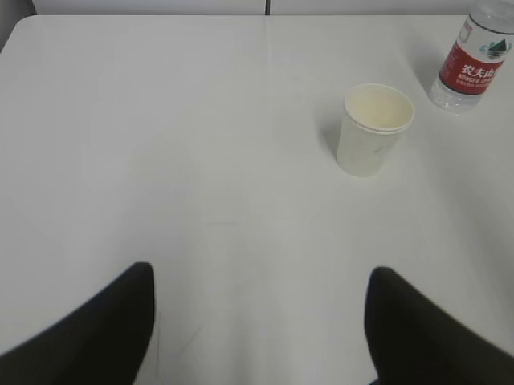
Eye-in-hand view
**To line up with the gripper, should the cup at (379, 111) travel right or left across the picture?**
Left.

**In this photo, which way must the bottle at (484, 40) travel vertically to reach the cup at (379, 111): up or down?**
Down.

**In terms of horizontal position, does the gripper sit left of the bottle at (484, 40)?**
Yep.

